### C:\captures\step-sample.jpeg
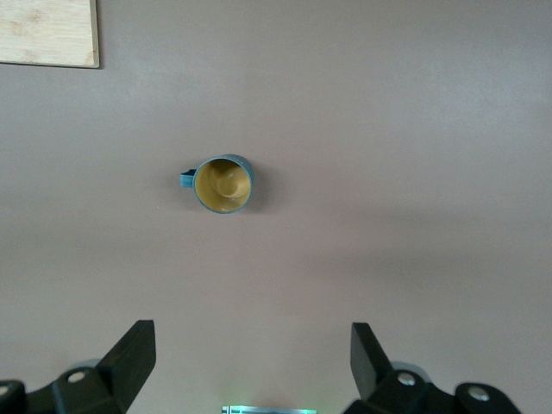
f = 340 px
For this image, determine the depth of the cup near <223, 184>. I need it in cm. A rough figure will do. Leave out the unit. 56
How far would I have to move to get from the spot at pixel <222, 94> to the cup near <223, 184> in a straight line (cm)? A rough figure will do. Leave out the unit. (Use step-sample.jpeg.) 15
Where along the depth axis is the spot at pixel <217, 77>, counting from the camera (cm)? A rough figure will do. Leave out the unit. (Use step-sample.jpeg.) 52
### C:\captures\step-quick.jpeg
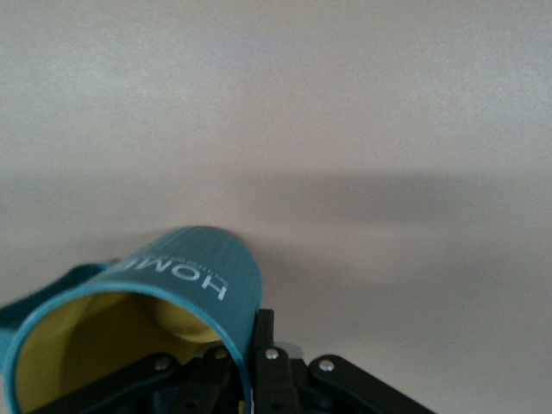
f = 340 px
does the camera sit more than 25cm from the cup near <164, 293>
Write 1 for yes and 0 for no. 0
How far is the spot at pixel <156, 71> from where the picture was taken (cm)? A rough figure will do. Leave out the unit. 18
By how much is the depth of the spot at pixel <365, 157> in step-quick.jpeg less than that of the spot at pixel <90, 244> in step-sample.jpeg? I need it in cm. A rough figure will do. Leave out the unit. 40
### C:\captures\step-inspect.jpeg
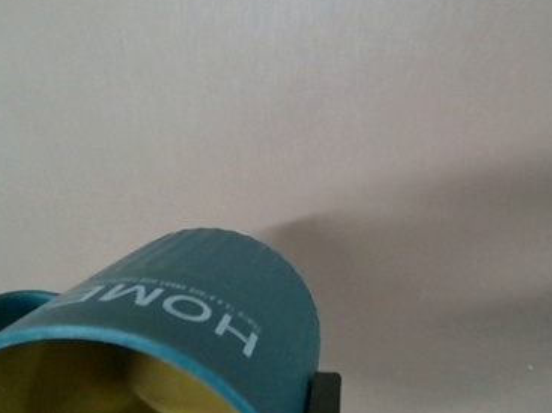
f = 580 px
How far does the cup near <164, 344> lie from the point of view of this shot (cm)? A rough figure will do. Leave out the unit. 11
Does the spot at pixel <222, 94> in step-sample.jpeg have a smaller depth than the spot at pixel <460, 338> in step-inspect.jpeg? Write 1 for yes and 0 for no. 0
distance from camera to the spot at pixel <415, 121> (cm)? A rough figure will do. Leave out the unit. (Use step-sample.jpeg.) 54
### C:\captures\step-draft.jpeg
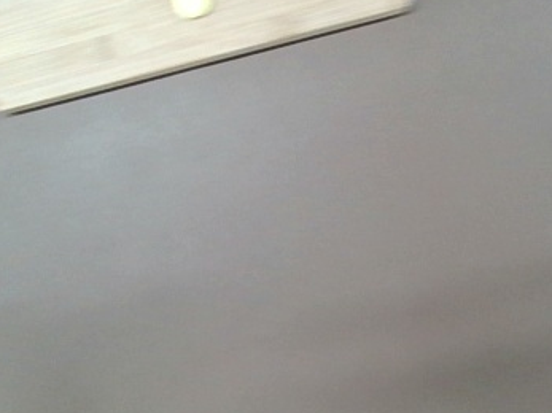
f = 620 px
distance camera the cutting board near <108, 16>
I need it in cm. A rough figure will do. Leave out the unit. 49
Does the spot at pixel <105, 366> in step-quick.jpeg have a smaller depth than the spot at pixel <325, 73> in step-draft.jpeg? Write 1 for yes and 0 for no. 1
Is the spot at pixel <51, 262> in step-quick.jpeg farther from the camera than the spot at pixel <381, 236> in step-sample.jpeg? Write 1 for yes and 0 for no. 0
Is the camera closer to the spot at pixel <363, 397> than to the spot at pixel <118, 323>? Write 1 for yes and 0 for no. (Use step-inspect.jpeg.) 0
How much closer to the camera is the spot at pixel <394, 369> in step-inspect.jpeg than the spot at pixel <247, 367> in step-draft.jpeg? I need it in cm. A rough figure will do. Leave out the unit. 24
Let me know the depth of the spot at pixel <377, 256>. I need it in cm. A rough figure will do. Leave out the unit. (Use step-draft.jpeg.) 50
